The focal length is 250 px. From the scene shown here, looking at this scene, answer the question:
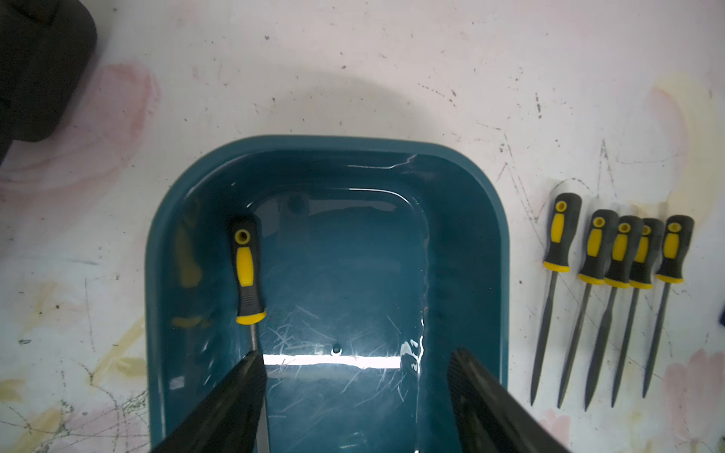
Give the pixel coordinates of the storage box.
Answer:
(463, 234)

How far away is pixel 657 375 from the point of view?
10.51 inches

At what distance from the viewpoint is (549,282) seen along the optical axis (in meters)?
0.228

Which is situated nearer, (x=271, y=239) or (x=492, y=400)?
(x=492, y=400)

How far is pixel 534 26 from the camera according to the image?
0.210m

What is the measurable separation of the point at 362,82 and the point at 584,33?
0.690 ft

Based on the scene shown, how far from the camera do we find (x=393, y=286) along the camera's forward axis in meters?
0.188

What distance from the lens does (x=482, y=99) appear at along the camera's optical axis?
0.202m

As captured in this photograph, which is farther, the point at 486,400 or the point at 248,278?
the point at 248,278

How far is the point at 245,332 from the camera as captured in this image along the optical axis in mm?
162

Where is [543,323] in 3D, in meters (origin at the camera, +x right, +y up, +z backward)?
(0.166, -0.086, -0.227)

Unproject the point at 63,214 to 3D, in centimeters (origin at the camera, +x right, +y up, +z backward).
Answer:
(-16.5, 0.3, -14.3)

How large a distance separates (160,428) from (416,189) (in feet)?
0.557

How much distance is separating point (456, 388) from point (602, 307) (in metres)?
0.251

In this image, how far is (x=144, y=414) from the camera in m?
0.157

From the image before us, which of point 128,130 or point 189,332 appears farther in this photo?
point 128,130

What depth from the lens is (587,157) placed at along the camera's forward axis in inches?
9.08

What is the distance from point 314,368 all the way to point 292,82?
0.183 m
